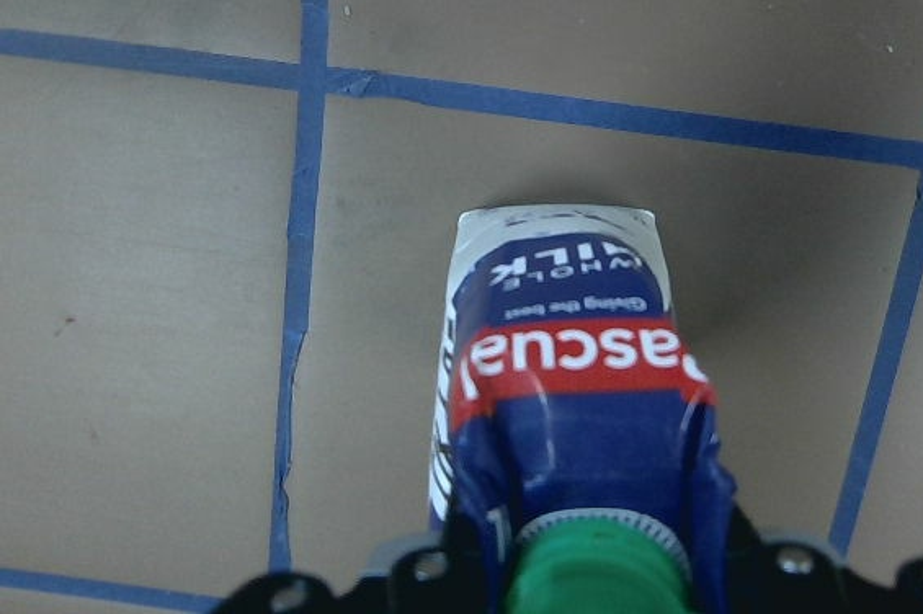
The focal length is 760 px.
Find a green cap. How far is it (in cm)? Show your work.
Pixel: (592, 562)
Opposite edges: (518, 565), (677, 565)
Apparent span = 677 − 518 = 159 px
Physical span ≈ 2.6 cm
Distance = focal length × physical span / apparent span = 760 × 2.6 / 159 = 12.4 cm
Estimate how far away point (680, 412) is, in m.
0.134
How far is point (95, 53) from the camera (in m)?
0.285
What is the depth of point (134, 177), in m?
0.296
